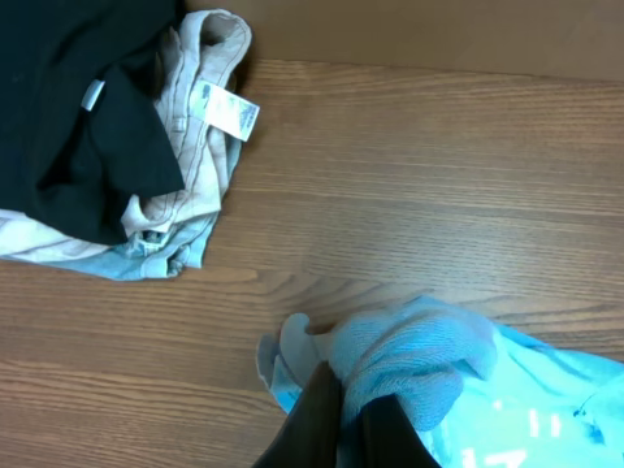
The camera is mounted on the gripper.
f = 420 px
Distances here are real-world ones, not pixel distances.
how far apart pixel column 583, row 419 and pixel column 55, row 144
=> 513 mm
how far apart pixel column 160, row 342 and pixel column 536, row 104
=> 490 mm
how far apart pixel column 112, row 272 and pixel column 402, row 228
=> 311 mm
